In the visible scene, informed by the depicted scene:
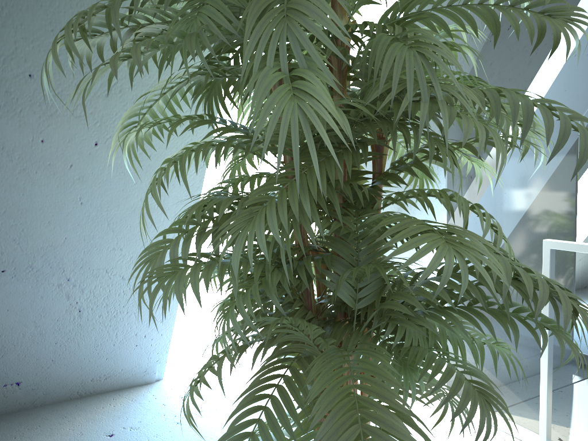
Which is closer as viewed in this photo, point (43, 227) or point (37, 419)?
point (43, 227)

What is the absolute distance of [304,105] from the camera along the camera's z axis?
63 centimetres

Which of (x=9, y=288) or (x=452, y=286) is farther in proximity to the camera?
(x=9, y=288)

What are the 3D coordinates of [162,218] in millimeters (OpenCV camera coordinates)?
(-527, -8, 2044)

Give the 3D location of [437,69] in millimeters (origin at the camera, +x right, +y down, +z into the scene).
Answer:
(292, -307, 1039)

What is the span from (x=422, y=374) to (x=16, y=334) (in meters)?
1.91

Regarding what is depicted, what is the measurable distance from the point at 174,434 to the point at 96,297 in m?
0.69

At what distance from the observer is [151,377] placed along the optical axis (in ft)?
8.99

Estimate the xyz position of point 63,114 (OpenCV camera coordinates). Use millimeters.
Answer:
(-722, -332, 1595)

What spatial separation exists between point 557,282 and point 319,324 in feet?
1.45

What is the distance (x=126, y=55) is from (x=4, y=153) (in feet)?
3.51

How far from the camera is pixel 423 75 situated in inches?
24.4

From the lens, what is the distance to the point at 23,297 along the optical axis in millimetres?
2019

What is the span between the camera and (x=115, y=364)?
2549 mm

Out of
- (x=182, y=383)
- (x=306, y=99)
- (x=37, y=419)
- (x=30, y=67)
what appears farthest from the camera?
(x=182, y=383)

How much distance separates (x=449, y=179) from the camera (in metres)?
2.35

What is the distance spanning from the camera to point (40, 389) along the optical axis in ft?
7.99

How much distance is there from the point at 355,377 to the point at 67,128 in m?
1.30

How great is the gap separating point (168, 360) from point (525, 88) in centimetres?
236

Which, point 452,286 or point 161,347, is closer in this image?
point 452,286

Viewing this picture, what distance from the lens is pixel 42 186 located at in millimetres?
1732

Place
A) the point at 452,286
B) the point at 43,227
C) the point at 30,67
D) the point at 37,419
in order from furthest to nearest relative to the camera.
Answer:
the point at 37,419
the point at 43,227
the point at 30,67
the point at 452,286

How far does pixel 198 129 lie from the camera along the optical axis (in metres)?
1.84
